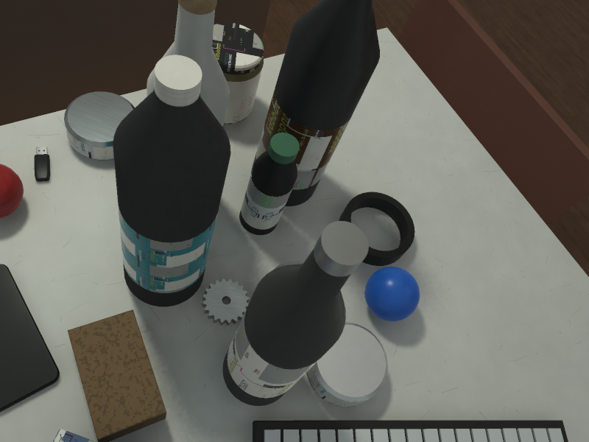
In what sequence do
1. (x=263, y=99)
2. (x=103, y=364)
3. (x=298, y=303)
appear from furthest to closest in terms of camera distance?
(x=263, y=99) > (x=103, y=364) > (x=298, y=303)

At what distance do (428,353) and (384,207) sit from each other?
194 millimetres

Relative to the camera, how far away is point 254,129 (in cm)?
73.8

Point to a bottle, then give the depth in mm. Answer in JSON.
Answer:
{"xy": [169, 185], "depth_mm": 388}

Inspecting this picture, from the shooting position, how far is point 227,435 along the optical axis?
540 millimetres

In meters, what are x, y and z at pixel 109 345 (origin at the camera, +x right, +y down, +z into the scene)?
(-0.179, 0.120, 0.522)

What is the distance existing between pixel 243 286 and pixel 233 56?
0.273 m

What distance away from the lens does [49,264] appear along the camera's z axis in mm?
583

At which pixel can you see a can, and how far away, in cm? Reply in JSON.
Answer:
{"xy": [95, 123], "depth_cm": 64.2}

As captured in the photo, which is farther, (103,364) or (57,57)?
(57,57)

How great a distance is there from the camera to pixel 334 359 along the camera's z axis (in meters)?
0.568

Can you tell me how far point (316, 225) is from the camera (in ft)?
2.249

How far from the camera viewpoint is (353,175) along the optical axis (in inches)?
29.11

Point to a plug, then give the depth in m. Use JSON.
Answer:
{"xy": [42, 164], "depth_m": 0.629}

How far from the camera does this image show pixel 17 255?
57.9 centimetres

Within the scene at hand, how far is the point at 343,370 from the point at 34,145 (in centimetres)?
44.7

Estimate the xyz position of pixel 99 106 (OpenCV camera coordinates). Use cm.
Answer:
(-23.7, -13.9, 65.5)

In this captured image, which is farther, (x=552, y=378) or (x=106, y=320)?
(x=552, y=378)

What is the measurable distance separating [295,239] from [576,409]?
39.2 centimetres

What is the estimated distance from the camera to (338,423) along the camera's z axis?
21.94 inches
